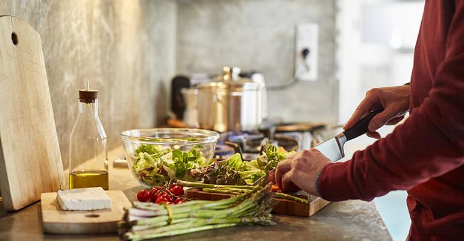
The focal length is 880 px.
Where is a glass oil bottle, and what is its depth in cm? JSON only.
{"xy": [88, 146], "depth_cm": 195.8}
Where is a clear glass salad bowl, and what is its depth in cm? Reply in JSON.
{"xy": [164, 147], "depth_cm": 208.9}
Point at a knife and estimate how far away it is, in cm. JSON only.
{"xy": [339, 141], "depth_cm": 193.4}
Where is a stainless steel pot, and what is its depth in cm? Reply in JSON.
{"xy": [231, 103], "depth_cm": 293.8}
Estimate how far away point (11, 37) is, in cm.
188.8
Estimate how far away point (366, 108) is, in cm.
195.2
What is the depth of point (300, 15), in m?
3.746
